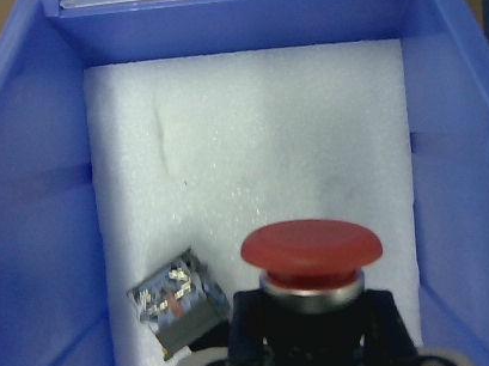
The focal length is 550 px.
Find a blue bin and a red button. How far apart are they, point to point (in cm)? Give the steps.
Blue bin: at (17, 172), depth ≈ 22.4 cm
Red button: at (306, 254), depth ≈ 15.1 cm
Gap in the image plane ≈ 11.3 cm
Depth gap = 22.4 - 15.1 = 7.3 cm
Distance = √(gap in the image plane² + depth gap²) = √(11.3² + 7.3²) = 13.5 cm
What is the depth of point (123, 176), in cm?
29.9
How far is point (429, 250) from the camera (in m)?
0.274
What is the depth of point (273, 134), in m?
0.297
